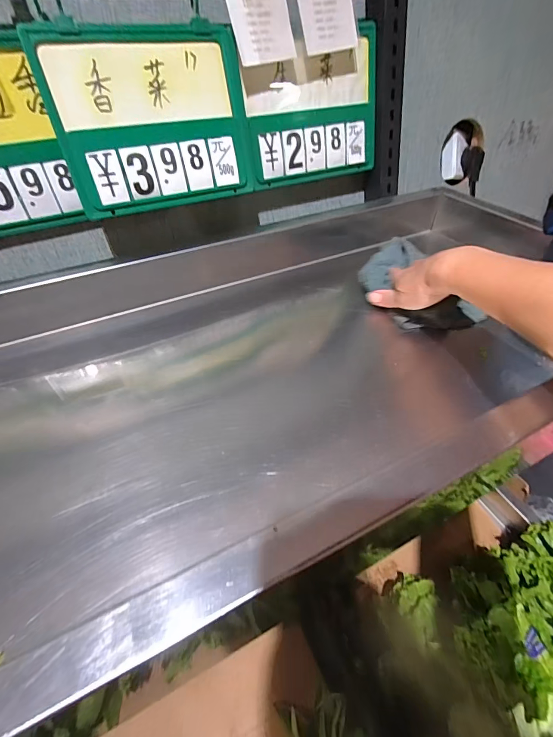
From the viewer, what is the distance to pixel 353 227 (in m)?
0.536

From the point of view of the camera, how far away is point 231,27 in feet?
1.298

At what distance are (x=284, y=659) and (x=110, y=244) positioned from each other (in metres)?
0.644

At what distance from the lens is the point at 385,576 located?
591 mm

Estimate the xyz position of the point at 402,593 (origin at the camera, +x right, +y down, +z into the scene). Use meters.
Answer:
(0.173, 0.308, 0.470)

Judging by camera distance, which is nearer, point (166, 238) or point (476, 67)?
point (166, 238)

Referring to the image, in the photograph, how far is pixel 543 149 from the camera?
709mm

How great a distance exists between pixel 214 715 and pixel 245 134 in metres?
0.788

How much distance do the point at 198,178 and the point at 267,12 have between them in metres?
0.201

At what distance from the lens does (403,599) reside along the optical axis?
18.11 inches

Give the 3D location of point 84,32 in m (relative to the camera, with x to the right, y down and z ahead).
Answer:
(-0.195, -0.341, 0.348)

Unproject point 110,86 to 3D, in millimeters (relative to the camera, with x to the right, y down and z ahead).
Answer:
(-179, -304, 369)

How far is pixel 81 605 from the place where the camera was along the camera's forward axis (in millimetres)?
791

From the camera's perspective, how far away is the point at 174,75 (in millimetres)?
391

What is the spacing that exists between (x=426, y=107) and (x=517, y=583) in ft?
2.473

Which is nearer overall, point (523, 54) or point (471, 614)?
point (471, 614)

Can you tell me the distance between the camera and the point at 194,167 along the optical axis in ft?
1.393

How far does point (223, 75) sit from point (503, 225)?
16.65 inches

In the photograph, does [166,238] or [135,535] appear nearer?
[166,238]

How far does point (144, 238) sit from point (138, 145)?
115 millimetres

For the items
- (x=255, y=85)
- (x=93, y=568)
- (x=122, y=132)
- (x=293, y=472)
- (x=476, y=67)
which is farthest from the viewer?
(x=293, y=472)

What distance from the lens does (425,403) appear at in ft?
1.387

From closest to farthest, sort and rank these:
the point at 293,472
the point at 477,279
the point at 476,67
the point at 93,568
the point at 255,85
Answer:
the point at 477,279
the point at 255,85
the point at 476,67
the point at 93,568
the point at 293,472
